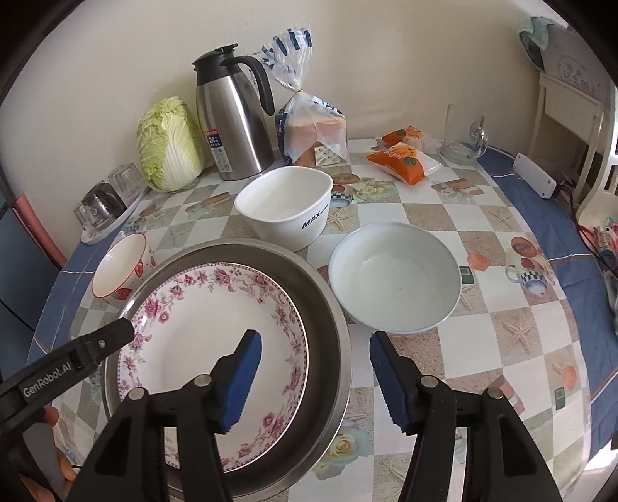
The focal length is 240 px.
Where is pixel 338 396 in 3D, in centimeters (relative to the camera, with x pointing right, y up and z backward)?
(1.5, -7.5, -12.9)

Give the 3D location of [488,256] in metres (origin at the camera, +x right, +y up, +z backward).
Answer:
(0.221, 0.020, -0.240)

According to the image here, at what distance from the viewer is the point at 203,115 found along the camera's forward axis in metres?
0.34

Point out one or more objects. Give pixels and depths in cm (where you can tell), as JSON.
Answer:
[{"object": "white bowl", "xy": [393, 278], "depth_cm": 22.0}, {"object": "basin", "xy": [331, 309], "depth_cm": 16.7}, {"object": "square bowl", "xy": [286, 216]}]

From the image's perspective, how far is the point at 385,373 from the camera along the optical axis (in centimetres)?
8.8

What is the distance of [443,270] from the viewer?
19.2cm

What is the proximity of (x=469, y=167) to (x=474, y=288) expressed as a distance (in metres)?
0.31

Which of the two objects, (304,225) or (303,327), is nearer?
(303,327)

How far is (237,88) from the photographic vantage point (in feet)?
1.03

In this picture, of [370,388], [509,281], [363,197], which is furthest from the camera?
[363,197]

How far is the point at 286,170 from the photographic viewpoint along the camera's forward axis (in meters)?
0.30

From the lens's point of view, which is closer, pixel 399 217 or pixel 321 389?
pixel 321 389

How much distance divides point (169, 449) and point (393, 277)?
0.820 ft

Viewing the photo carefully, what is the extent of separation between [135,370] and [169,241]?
9.68 inches

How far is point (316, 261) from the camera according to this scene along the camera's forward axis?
274 millimetres

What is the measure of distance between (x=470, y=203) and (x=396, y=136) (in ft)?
0.68

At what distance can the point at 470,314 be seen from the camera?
0.20m

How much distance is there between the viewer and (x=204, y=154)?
17.95 inches
